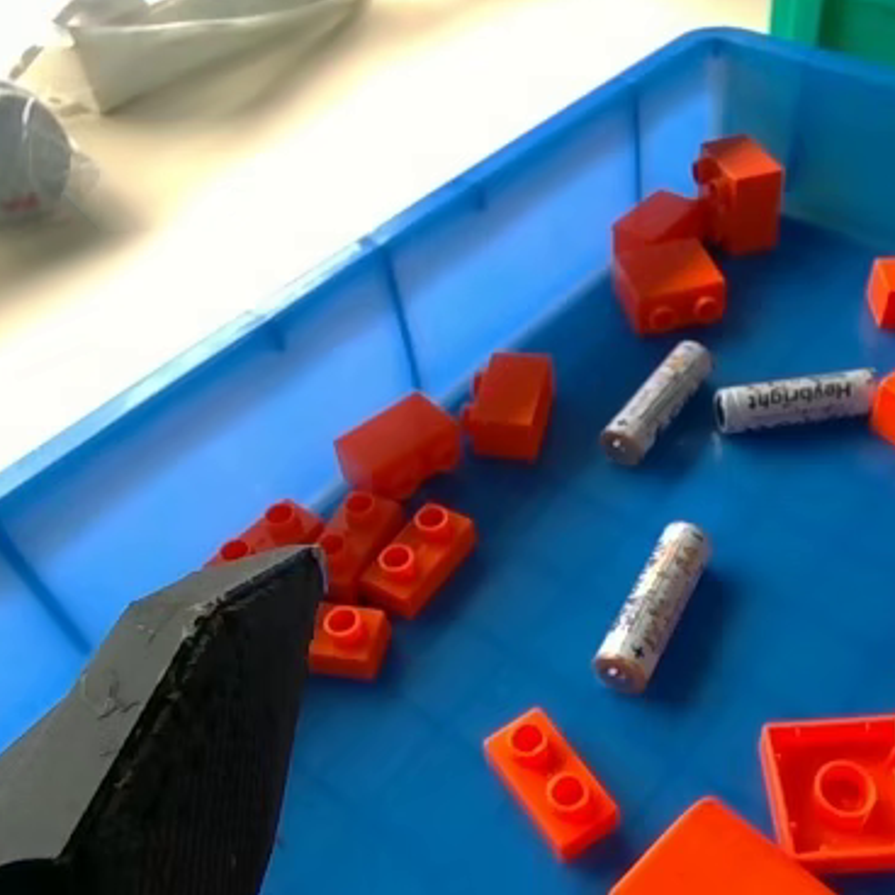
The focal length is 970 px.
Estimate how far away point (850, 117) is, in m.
0.32
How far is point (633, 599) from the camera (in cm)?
22.5
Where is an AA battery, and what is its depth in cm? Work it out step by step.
Location: (818, 395)
Endpoints: (716, 412), (871, 390)
Apparent size = √((871 − 716)² + (412 − 390)²) = 157 px
True size ≈ 4.3 cm
Distance = focal length × true size / apparent size = 970 × 4.3 / 157 = 26.6 cm
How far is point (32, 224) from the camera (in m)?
0.37
